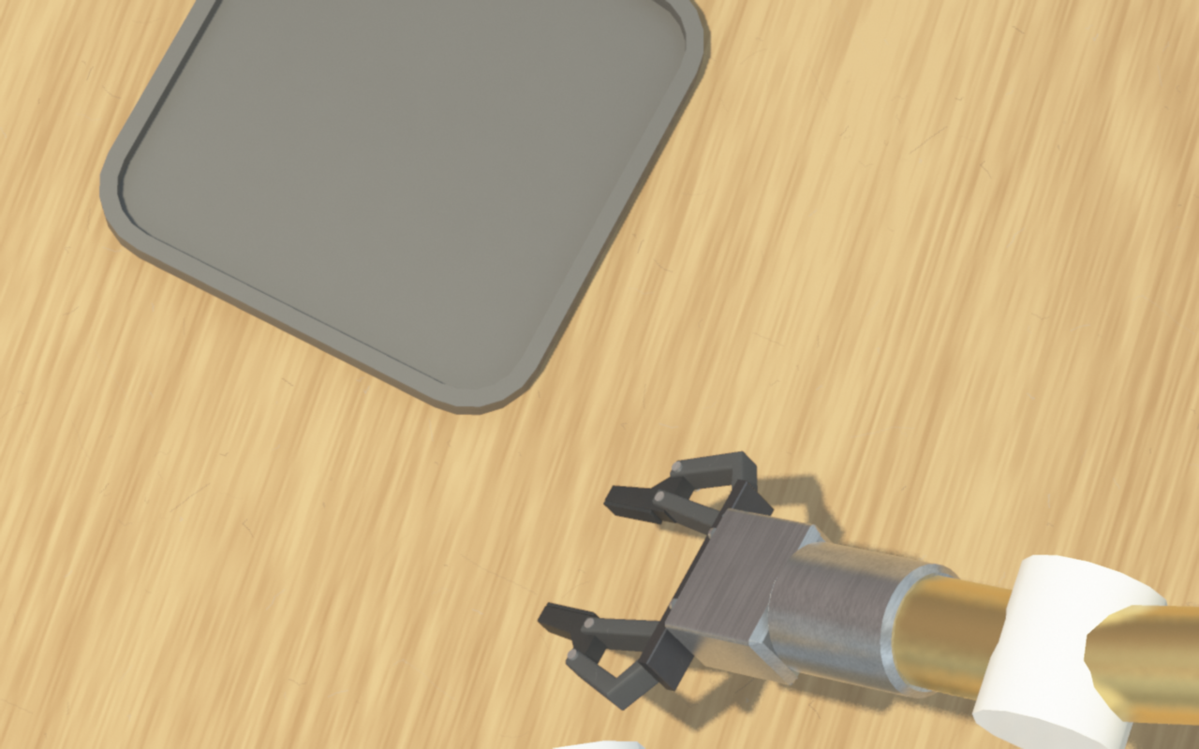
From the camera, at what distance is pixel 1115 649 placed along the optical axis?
5.859 feet

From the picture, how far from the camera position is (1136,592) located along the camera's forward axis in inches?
71.01

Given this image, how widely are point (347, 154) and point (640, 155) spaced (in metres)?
0.130

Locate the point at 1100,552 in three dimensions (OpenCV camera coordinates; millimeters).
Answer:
(217, 77, 2098)

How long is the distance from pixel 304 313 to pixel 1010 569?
32.7 centimetres

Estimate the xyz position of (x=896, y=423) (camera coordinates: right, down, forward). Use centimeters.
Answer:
(13.0, 2.1, 211.2)

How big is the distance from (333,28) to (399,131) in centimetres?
5.7

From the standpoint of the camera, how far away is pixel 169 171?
2.133 m

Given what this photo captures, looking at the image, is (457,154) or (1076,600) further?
(457,154)

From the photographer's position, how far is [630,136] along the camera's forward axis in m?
2.142

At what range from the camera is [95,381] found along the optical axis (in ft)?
6.922

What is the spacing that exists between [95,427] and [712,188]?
0.955 feet

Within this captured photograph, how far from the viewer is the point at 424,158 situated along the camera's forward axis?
7.013ft

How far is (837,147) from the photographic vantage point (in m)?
2.146

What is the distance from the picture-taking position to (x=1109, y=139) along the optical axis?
7.052 ft

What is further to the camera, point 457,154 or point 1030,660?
point 457,154

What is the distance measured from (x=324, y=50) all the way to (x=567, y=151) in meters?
0.117

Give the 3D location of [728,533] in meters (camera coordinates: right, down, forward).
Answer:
(0.052, 0.064, 1.942)

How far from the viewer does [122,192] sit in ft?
6.989

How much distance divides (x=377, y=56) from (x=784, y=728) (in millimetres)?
351

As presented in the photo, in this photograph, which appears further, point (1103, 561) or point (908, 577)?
point (1103, 561)
